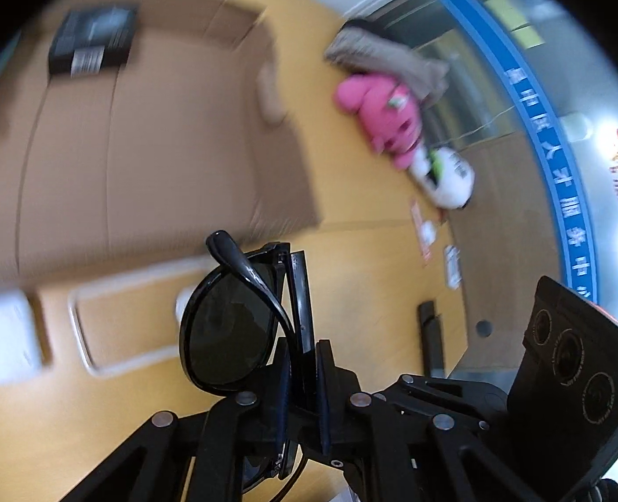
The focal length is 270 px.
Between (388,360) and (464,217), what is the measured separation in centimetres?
51.1

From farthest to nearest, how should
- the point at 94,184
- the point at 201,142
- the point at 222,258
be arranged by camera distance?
the point at 201,142 → the point at 94,184 → the point at 222,258

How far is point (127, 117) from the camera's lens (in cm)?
20.9

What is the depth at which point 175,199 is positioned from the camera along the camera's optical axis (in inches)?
9.26

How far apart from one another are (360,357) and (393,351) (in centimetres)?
9.1

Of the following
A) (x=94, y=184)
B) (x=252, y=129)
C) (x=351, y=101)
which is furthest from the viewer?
(x=351, y=101)

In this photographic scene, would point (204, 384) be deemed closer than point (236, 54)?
Yes

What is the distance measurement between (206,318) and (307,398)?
0.058 m

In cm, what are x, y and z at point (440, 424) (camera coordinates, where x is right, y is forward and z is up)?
(4.0, 6.1, -5.0)

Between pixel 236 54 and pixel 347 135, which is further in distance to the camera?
pixel 347 135

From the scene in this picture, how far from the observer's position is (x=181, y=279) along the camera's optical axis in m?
0.232

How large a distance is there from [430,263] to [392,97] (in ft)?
1.202

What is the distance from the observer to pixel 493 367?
63.5 cm

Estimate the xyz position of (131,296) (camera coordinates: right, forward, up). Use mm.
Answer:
(-156, 198, -36)

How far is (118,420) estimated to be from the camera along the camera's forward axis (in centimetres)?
15.8

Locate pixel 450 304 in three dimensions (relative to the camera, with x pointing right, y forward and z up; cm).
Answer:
(37.0, 62.6, -13.2)

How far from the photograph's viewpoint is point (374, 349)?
0.393 meters

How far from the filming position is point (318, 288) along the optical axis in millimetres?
343

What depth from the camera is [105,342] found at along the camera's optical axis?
0.172 meters

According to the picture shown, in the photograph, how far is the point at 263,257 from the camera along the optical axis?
121 mm

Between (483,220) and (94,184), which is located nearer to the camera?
(94,184)

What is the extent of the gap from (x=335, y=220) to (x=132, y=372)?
0.320 m

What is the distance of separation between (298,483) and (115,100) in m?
0.507
